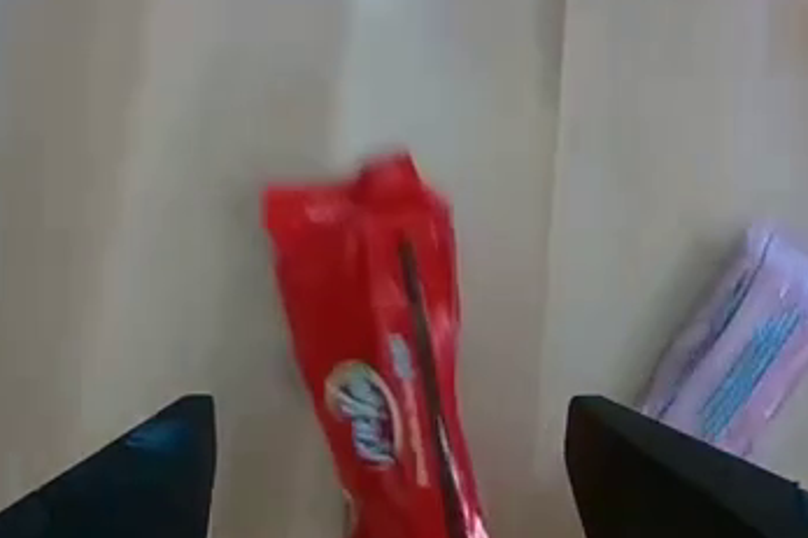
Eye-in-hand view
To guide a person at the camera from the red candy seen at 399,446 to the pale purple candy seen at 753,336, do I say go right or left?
Right.
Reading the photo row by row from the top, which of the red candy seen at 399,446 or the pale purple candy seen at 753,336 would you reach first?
The pale purple candy.
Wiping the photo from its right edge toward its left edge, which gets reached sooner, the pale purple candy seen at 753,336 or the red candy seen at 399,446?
The pale purple candy.
